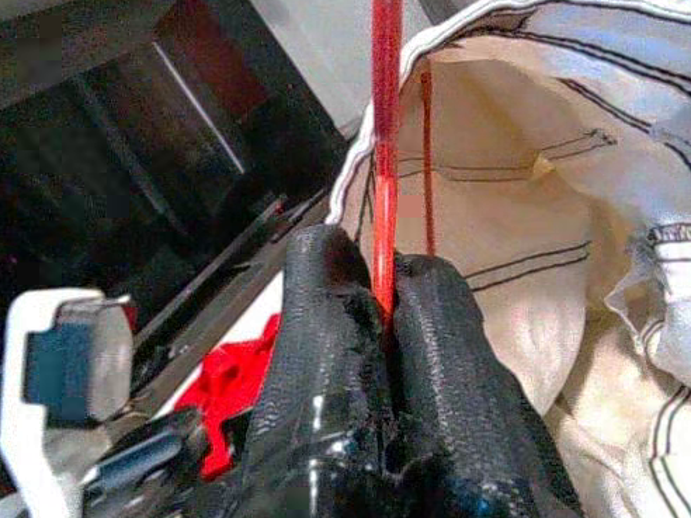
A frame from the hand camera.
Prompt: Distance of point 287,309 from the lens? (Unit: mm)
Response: Close to 76mm.

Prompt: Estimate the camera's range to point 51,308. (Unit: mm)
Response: It's about 184mm away.

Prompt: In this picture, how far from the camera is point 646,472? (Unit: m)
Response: Around 0.23m.

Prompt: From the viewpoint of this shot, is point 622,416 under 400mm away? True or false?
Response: True.

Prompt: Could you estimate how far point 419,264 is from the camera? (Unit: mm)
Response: Depth: 90mm.

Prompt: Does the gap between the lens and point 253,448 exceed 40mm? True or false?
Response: True.

